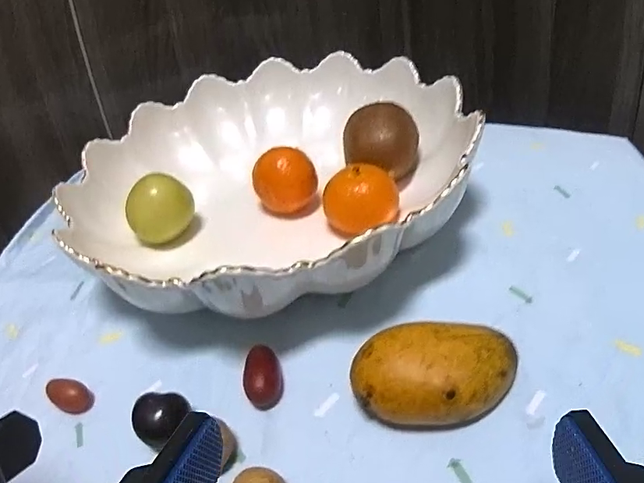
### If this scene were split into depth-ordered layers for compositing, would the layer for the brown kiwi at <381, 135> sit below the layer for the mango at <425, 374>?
yes

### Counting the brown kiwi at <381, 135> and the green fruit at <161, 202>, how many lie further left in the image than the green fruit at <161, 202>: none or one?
none

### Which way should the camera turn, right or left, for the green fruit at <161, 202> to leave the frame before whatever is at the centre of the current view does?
right

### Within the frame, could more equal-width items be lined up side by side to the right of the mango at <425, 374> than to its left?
no

